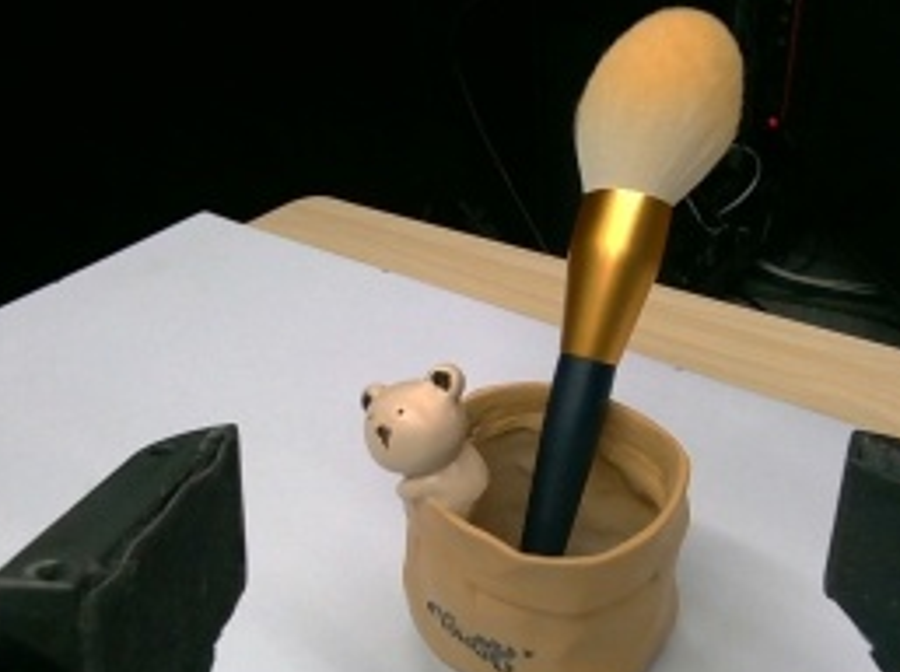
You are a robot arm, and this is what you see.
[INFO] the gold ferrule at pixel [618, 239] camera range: 19.3 cm
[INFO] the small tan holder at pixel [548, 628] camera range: 19.5 cm
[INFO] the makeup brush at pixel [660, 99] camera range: 18.3 cm
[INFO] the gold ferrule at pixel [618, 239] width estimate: 2.1 cm
